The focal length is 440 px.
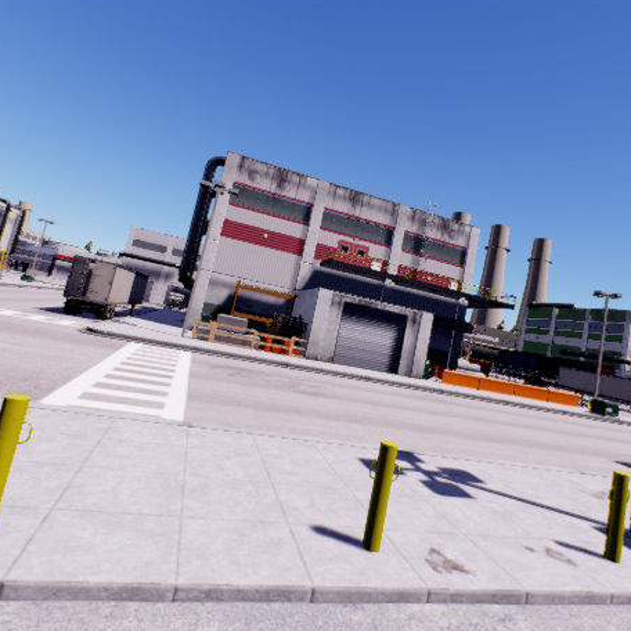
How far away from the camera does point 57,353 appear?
51.8 feet

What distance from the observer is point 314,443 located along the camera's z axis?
9559 mm

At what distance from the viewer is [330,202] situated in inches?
1523

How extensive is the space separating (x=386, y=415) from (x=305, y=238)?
24.7 metres

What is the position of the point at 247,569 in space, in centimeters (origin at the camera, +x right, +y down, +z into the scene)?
(-63, 240, 458)

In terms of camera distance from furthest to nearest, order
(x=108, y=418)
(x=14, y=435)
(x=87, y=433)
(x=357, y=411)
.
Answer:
(x=357, y=411)
(x=108, y=418)
(x=87, y=433)
(x=14, y=435)

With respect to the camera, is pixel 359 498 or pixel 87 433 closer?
pixel 359 498

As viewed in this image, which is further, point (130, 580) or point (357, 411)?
point (357, 411)

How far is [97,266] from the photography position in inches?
1213

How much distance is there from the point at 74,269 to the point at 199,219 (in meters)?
13.1

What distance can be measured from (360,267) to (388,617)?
32701mm

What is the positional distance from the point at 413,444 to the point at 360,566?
775 cm

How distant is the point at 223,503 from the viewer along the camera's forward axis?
19.5 feet

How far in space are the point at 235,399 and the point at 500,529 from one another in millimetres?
8832

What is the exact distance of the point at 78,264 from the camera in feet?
99.6

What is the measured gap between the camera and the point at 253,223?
122 ft

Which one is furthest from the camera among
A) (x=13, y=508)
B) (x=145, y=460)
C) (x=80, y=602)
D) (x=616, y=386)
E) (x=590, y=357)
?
(x=590, y=357)

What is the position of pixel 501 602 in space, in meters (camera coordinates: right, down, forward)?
(2.05, 3.09, 5.04)

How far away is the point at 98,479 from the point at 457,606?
174 inches

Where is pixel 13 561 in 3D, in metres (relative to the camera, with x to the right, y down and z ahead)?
(-2.49, 2.01, 4.11)

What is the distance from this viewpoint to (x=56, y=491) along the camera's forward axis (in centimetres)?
545

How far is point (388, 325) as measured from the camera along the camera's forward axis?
3220cm

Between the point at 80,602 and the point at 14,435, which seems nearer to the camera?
the point at 80,602
